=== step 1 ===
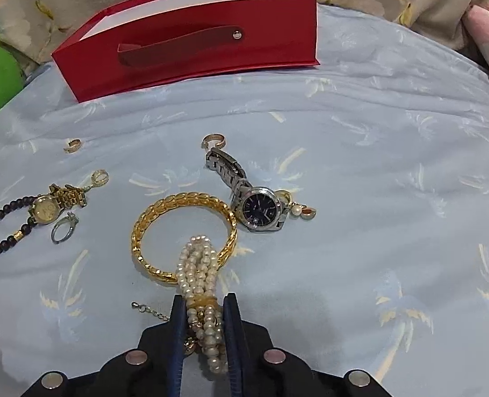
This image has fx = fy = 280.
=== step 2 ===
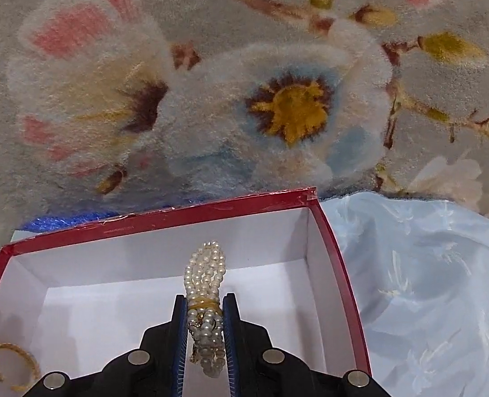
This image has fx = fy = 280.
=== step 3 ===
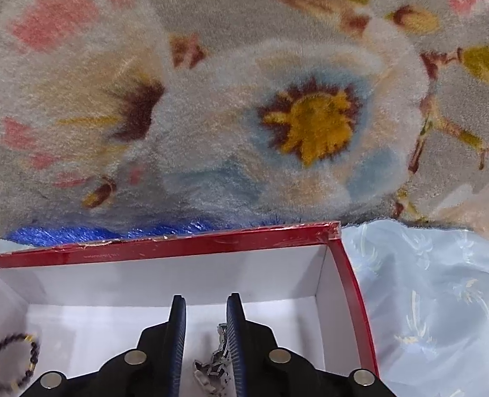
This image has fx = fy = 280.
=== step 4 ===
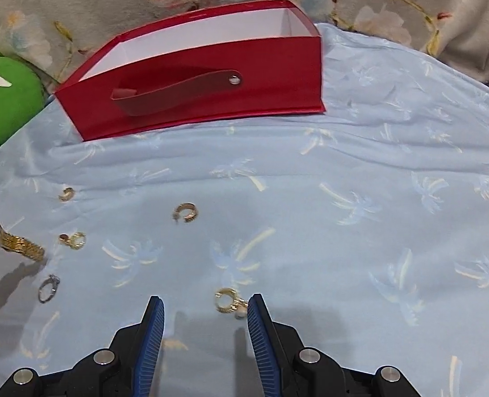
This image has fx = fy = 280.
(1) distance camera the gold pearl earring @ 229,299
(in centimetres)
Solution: 15 cm
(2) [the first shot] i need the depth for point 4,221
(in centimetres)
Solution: 17 cm
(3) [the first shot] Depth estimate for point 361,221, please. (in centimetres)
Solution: 15 cm
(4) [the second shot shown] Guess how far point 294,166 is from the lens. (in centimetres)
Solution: 26 cm
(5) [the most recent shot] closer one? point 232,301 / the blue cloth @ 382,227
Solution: point 232,301
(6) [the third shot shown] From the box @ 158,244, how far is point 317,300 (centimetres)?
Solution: 13 cm
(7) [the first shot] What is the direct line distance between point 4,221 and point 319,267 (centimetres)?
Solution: 25 cm
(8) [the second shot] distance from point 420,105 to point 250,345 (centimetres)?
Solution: 25 cm
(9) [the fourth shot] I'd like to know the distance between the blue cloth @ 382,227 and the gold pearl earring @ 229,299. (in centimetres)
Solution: 12 cm
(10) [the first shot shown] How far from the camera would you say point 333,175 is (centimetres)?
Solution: 18 cm
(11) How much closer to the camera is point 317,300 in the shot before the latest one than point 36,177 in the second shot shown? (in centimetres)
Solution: 4 cm
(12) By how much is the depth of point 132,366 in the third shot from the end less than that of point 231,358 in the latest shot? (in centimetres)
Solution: 6 cm
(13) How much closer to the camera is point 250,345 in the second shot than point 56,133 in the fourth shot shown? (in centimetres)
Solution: 30 cm
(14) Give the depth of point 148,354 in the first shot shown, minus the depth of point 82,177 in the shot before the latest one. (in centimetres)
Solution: -15 cm
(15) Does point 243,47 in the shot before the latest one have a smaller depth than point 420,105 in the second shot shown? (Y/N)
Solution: Y
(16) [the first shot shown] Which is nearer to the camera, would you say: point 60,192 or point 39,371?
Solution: point 39,371
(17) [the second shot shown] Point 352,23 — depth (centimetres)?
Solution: 16 cm
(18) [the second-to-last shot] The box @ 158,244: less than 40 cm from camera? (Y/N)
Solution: Y
